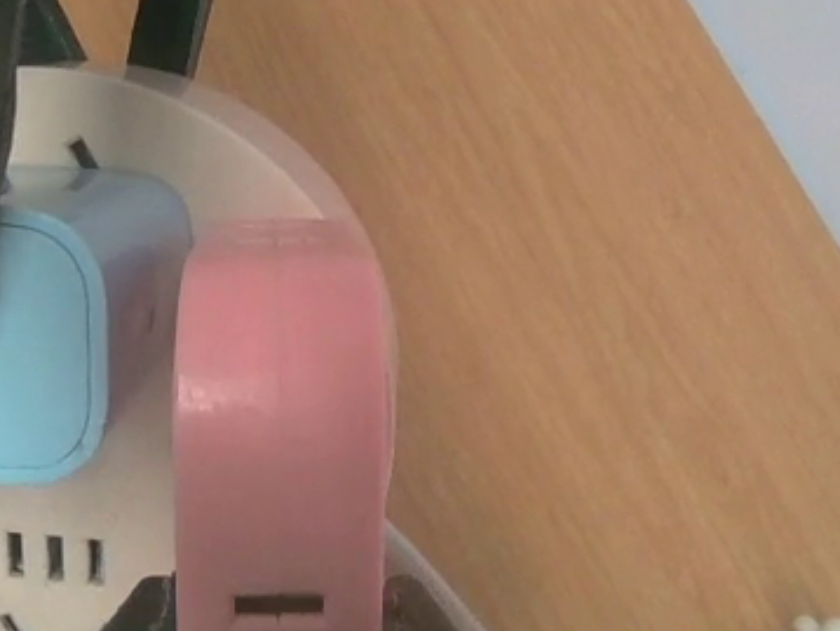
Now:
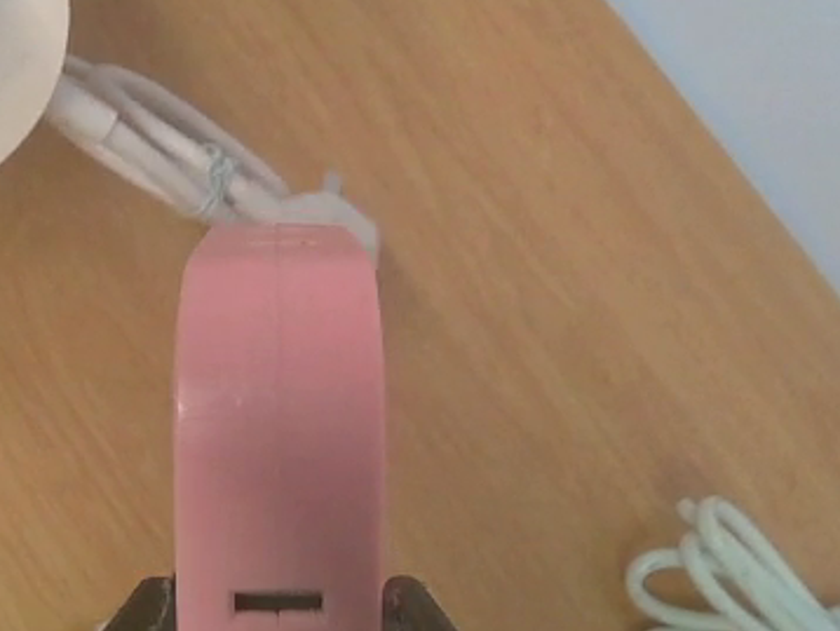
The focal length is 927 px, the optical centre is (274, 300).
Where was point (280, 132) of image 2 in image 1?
[434, 182]
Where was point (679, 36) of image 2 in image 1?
[817, 140]
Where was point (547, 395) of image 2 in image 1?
[669, 487]
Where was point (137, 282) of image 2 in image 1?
hidden
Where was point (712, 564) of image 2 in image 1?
out of view
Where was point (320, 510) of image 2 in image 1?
moved
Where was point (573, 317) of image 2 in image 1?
[698, 411]
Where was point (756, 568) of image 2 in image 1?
out of view
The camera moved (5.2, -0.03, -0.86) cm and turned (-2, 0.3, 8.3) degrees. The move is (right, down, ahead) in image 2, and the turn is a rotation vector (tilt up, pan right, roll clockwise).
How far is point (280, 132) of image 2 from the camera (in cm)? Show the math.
Same point in image 1: (434, 182)
Lens distortion: small
Corrected for the turn = (434, 182) rotated by (2, -0.3, -8.3) degrees = (409, 128)
Parallax in x = 409 - 280 = 129 px
Pixels from centre = 409 - 274 = 135 px
Depth = (focal length · move right - pixels from centre · move ahead) / parallax = (927 · 5.2 - 135 · (-0.86)) / 129 = (4820.4 - (-116.1)) / 129 = 4936.5 / 129 = 38.3 cm
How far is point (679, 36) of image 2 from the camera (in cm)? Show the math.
Same point in image 1: (817, 140)
Lens distortion: small
Corrected for the turn = (817, 140) rotated by (2, -0.3, -8.3) degrees = (784, 30)
Parallax in x = 784 - 679 = 105 px
Pixels from centre = 784 - 274 = 510 px
Depth = (focal length · move right - pixels from centre · move ahead) / parallax = (927 · 5.2 - 510 · (-0.86)) / 105 = (4820.4 - (-438.6)) / 105 = 5259 / 105 = 50.1 cm
